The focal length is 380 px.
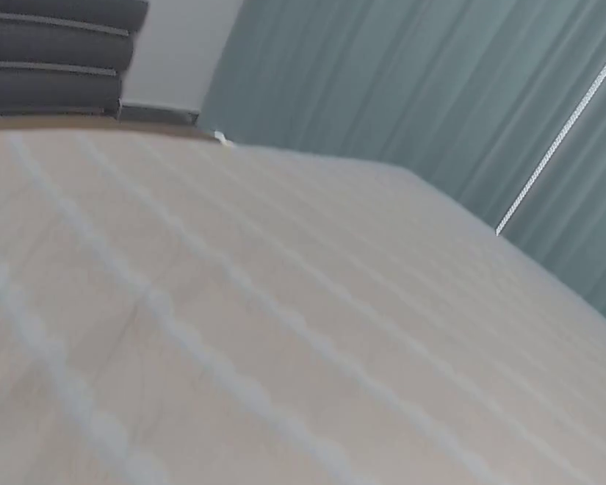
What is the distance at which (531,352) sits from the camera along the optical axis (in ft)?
1.34

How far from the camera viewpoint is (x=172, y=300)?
259mm

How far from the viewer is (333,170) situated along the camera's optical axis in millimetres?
762

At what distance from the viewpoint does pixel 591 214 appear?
1.08m

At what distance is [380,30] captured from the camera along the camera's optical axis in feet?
4.90

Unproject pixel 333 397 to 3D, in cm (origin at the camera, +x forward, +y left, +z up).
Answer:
(23.1, -1.6, -9.8)

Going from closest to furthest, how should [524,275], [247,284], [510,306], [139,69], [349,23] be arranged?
1. [247,284]
2. [510,306]
3. [524,275]
4. [349,23]
5. [139,69]

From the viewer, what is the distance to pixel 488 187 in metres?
1.30

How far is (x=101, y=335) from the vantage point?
210mm

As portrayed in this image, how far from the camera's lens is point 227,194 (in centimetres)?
45.0

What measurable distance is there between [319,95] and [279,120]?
9.66 inches

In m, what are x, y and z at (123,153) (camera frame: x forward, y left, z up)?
(0.440, 0.205, 0.104)

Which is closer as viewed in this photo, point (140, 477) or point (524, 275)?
point (140, 477)

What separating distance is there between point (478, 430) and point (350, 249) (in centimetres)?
25.7

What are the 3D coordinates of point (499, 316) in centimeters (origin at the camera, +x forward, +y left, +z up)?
(47.1, -26.9, -9.6)

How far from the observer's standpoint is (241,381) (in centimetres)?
21.8

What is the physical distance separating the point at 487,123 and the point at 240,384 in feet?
4.51

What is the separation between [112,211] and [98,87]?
1.70 meters

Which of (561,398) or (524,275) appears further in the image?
(524,275)

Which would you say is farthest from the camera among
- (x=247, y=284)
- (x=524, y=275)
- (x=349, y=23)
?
(x=349, y=23)

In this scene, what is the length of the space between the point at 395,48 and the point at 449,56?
0.23 metres

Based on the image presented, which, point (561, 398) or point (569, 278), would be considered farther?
point (569, 278)

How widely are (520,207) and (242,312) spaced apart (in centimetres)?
127.1
